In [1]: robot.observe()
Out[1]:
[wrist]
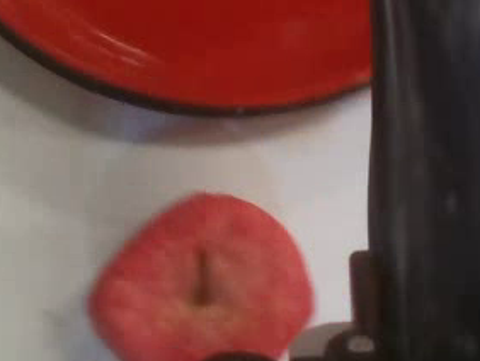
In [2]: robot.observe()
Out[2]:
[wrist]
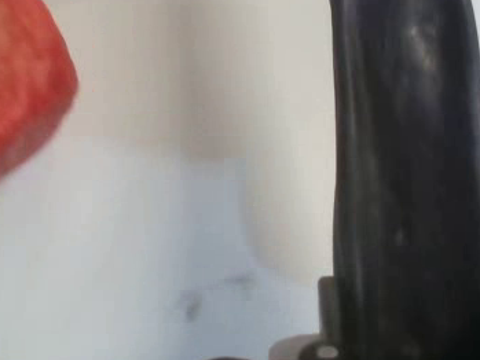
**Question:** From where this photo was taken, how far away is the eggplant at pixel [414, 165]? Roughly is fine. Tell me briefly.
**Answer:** Approximately 163 mm.

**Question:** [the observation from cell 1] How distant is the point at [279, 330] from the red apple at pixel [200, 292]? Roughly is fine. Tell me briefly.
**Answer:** Somewhere around 28 mm.

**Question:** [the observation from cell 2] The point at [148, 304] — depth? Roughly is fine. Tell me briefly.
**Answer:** The depth is 295 mm.

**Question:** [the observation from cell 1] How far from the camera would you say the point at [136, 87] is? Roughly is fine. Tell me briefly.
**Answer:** The point at [136, 87] sits about 367 mm away.

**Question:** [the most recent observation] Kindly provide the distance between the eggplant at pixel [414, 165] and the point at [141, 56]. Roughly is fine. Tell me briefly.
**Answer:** Around 167 mm, point to point.

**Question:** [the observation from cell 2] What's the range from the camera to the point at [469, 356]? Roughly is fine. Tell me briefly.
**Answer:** About 162 mm from the camera.

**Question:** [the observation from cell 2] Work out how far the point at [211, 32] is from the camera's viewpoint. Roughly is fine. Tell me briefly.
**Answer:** I'd say 312 mm.

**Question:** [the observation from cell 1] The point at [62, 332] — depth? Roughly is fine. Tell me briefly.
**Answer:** Roughly 377 mm.

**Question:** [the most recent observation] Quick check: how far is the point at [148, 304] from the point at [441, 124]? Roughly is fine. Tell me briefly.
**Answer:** Estimated: 159 mm.

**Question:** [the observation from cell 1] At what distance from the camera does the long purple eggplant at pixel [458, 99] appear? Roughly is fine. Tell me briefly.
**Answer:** Around 161 mm.

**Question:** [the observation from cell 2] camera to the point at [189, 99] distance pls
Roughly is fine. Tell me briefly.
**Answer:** 308 mm from the camera.

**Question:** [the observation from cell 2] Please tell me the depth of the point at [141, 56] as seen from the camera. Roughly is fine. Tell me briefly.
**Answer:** Looks like 307 mm.

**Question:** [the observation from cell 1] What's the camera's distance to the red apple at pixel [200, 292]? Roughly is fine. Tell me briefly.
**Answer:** About 322 mm from the camera.

